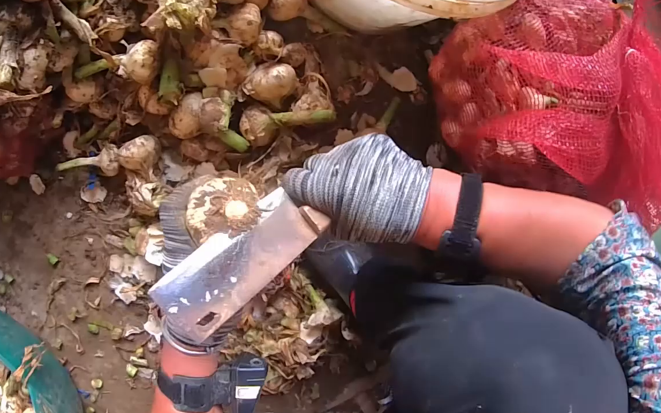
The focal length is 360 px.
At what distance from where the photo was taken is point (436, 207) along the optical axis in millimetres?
288

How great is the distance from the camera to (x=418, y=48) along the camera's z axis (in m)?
0.496

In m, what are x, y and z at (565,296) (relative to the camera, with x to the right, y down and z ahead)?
(0.205, 0.074, 0.249)

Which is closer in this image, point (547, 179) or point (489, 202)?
point (489, 202)

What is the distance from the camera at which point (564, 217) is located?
0.256 meters

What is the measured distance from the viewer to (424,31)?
1.612 feet

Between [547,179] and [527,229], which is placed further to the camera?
[547,179]

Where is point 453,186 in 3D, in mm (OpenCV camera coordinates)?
(107, -17, 296)

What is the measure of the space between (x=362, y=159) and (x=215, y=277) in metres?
0.146

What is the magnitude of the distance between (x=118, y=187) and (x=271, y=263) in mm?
325

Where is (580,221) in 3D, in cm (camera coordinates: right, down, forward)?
(21.9, 1.2, 25.2)

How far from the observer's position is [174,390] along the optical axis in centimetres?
25.1

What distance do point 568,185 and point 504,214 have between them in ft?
0.592

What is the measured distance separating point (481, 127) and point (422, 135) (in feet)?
0.552

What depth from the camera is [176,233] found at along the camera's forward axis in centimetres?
26.0

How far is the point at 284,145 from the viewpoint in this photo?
473 mm

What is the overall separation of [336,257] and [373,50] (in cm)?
30.6

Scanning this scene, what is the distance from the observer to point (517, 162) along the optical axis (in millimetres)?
358

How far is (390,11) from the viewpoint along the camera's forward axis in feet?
1.104

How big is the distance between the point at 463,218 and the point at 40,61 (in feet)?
1.420
